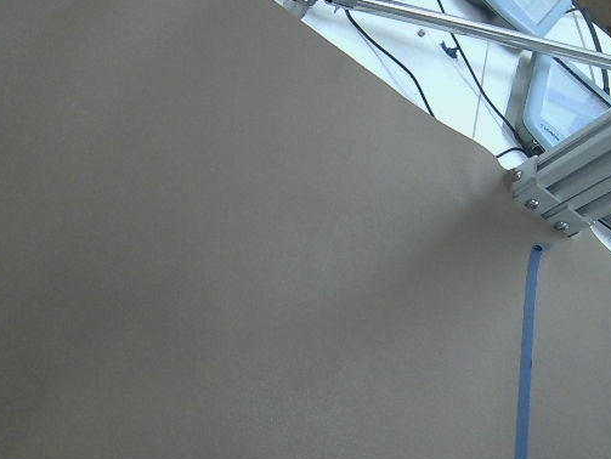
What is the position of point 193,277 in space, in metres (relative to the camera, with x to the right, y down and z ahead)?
(-0.057, 0.024, 0.283)

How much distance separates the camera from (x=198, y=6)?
376mm

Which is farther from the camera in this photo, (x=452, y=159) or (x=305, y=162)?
(x=452, y=159)

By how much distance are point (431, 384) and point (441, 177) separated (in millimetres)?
163

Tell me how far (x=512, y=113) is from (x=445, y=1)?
7.18 inches

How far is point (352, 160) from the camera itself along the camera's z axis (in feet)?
1.268

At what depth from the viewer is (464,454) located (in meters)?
0.322

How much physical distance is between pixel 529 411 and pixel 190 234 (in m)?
0.244

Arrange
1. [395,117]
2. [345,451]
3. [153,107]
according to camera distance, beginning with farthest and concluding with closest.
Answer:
[395,117]
[153,107]
[345,451]

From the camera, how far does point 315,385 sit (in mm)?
291

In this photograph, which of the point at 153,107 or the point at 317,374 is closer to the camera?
the point at 317,374

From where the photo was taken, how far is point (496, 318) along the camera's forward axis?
388mm

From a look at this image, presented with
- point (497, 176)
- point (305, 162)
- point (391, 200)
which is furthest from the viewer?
point (497, 176)

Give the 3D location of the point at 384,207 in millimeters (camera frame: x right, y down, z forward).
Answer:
(53, -15, 381)

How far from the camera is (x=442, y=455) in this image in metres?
0.313

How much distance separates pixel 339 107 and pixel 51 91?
0.634ft

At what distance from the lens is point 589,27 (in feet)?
3.325

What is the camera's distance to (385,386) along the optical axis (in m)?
0.315

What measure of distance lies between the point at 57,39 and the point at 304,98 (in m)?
0.158

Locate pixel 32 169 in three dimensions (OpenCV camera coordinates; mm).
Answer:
(-130, -29, 265)

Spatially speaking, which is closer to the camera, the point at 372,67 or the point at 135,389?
the point at 135,389

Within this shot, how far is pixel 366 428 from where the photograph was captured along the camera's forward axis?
29.6cm

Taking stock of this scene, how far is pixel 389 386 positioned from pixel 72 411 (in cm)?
17.0
